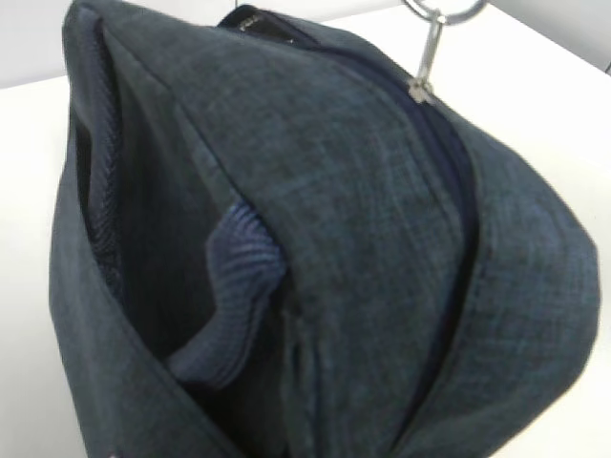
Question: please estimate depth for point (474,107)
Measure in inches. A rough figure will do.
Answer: Approx. 20 in.

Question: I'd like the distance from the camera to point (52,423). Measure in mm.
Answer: Approx. 295 mm.

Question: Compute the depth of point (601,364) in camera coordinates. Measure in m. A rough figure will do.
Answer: Approx. 0.34 m.

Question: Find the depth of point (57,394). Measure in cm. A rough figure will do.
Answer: Approx. 31 cm.

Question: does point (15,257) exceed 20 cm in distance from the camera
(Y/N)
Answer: Y.

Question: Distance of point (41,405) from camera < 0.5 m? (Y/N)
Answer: Y.

